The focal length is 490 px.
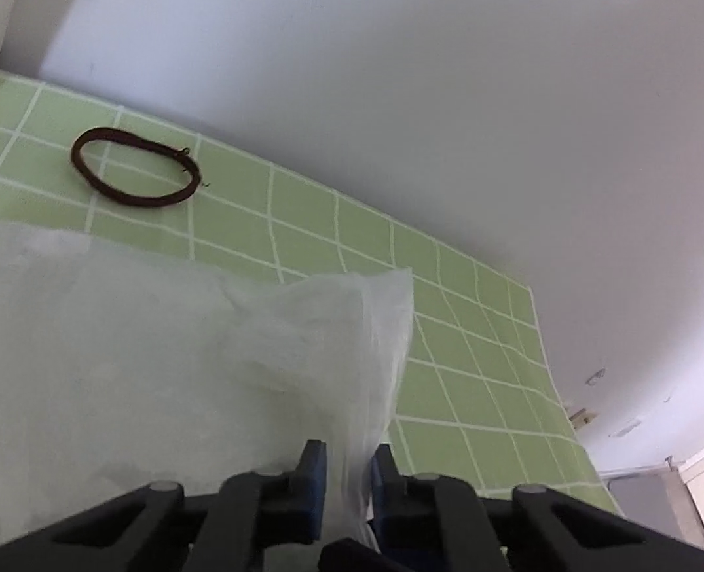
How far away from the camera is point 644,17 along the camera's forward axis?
9.85 inches

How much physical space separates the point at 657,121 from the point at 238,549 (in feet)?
1.32

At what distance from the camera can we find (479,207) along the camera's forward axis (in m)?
0.36

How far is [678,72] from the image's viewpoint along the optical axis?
0.935ft

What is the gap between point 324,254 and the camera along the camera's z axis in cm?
25.8

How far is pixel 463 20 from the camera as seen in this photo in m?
0.25

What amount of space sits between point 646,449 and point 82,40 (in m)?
1.30

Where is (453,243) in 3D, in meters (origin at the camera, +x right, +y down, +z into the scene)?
(0.079, -0.034, 0.377)

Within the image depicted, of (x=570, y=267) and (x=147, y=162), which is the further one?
(x=570, y=267)

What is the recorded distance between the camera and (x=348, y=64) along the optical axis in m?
0.26

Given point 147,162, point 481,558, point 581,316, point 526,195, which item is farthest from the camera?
point 581,316

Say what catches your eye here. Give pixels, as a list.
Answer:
- brown hair band [136, 176]
- thin translucent shopping bag [158, 376]

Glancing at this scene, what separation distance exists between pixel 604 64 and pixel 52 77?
0.34 m

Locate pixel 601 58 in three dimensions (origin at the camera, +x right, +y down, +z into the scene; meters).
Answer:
(0.167, -0.157, 0.274)

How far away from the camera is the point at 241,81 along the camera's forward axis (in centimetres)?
25.0

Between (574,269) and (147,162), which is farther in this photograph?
(574,269)

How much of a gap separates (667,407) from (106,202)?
998 millimetres

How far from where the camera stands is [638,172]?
1.163 feet
